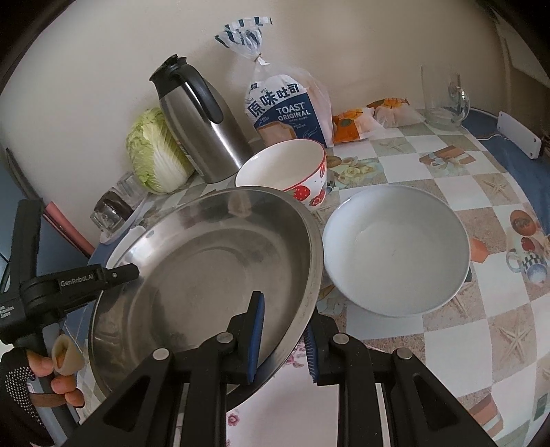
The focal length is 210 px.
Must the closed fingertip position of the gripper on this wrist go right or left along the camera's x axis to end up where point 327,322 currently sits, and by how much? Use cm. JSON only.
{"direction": "right", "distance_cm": 2.1}

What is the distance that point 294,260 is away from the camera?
6.08 inches

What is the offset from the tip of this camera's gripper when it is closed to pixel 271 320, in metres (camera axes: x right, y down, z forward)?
(-0.006, 0.017, 0.007)

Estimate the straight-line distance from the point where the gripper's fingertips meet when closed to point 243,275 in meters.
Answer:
0.055

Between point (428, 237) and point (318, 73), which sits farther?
point (318, 73)

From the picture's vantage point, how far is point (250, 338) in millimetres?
79

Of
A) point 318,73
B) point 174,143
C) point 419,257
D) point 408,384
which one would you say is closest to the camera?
point 408,384

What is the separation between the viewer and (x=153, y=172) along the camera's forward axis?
0.395 m

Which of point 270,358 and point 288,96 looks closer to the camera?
point 270,358

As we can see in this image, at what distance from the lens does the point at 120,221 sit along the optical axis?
0.496 m

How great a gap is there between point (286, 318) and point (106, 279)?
16.5 cm

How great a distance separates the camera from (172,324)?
165mm

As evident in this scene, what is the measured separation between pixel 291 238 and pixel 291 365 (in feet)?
0.330

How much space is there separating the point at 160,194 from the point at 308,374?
0.564 metres

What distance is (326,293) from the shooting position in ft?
0.616

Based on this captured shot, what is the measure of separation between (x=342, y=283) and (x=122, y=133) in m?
0.755

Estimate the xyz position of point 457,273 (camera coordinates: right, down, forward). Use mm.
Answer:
(118, 21, 102)

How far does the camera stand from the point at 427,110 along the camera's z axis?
28.0cm

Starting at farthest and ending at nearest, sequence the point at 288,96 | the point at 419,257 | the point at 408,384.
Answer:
the point at 288,96, the point at 419,257, the point at 408,384

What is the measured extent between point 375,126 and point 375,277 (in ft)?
0.881

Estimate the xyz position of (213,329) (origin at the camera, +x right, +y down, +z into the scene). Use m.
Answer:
(-0.051, 0.068, 0.149)

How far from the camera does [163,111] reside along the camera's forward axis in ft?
1.010

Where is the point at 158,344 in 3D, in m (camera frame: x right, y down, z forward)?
(-0.111, 0.094, 0.155)

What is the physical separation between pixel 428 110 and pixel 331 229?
375 millimetres

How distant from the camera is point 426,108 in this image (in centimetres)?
28.1

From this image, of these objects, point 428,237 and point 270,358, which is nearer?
point 270,358

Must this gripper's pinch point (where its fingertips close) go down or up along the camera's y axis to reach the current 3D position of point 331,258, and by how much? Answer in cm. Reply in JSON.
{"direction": "up", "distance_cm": 2.5}
